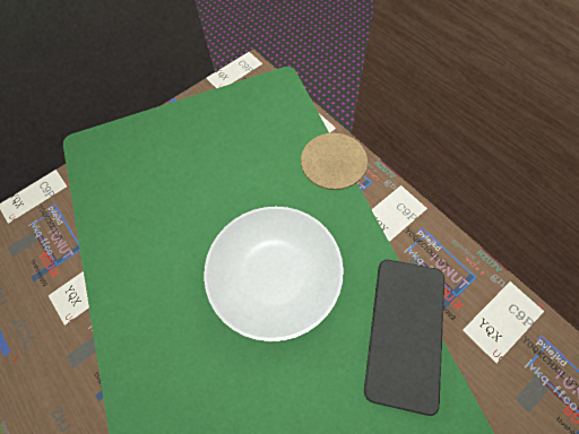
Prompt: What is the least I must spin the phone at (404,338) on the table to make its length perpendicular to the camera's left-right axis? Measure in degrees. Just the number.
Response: 16

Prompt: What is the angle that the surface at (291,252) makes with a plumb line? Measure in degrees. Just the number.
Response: 89

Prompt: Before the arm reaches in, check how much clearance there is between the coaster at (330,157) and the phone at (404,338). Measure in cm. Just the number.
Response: 10.6

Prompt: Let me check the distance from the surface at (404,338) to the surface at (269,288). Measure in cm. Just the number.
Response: 15.4

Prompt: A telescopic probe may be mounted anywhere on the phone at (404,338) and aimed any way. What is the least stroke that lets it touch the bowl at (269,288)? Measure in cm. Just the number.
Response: 4.6

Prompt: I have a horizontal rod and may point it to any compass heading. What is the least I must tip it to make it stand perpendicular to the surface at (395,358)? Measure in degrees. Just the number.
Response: 90

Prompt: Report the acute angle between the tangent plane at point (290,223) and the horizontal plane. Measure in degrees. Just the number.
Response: 44

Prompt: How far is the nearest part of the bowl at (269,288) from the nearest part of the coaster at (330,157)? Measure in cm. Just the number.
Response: 6.1

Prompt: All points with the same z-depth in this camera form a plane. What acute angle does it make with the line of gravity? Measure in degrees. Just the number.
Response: 65

